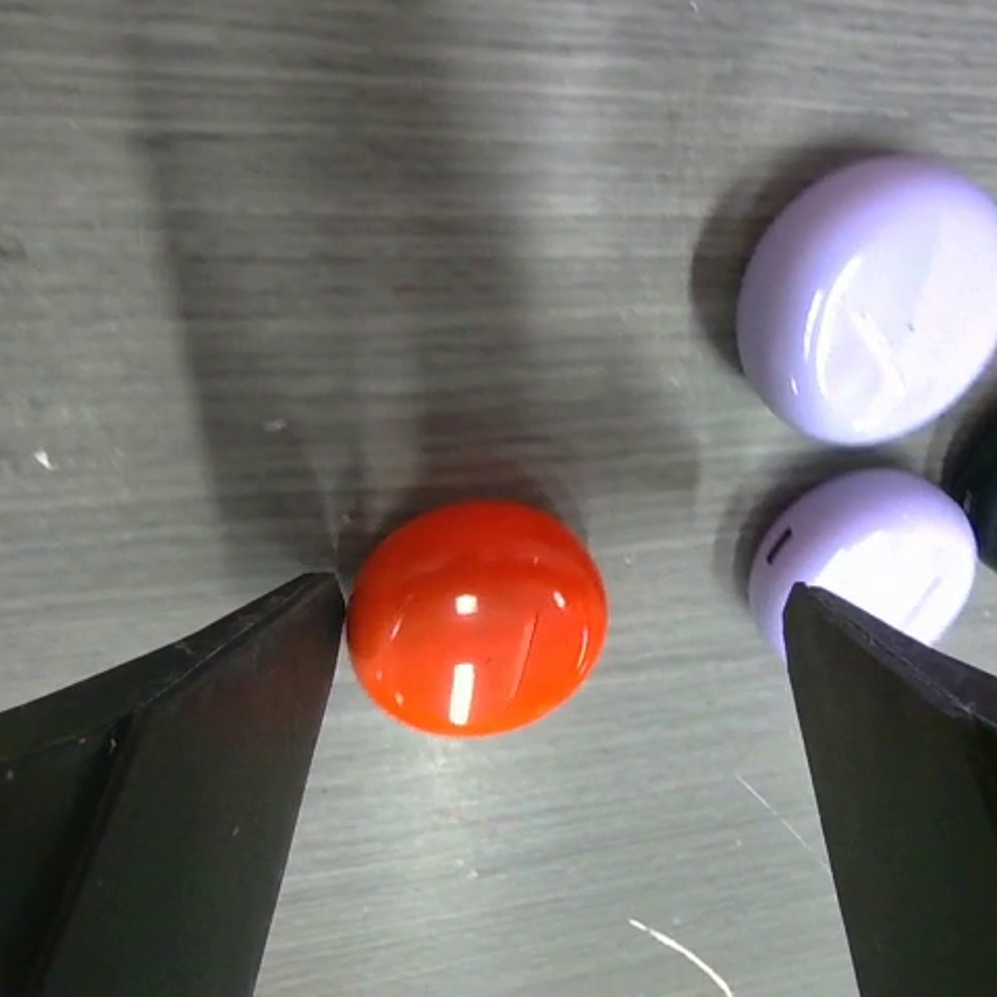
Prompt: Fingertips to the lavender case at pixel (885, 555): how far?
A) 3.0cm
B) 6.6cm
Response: B

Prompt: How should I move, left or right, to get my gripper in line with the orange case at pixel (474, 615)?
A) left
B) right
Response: A

